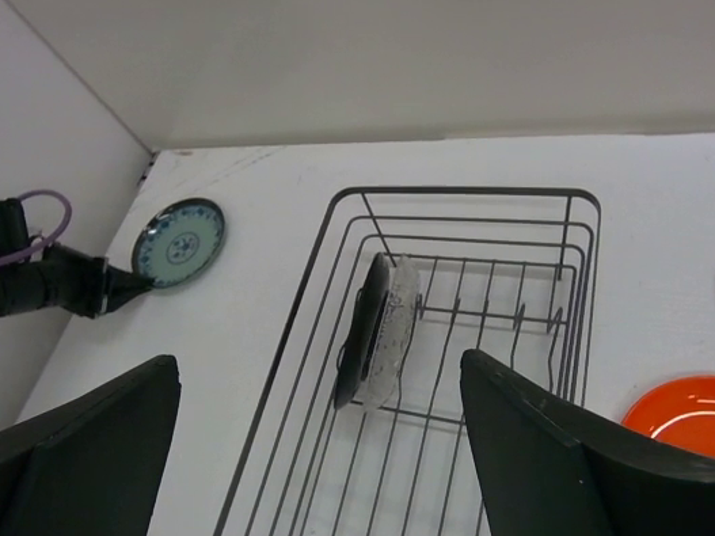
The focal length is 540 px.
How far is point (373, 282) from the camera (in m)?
0.45
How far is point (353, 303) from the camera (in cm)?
60.7
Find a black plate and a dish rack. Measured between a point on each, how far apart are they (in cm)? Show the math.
Black plate: at (369, 307), depth ≈ 45.2 cm
Dish rack: at (352, 514), depth ≈ 49.4 cm
Difference in the image plane ≈ 19.4 cm
Depth difference = 49.4 − 45.2 = 4.2 cm
Distance = √(difference in the image plane² + depth difference²) = √(19.4² + 4.2²) = 19.8 cm
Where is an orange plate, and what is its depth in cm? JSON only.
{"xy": [707, 415], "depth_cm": 42.6}
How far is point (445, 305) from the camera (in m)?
0.56
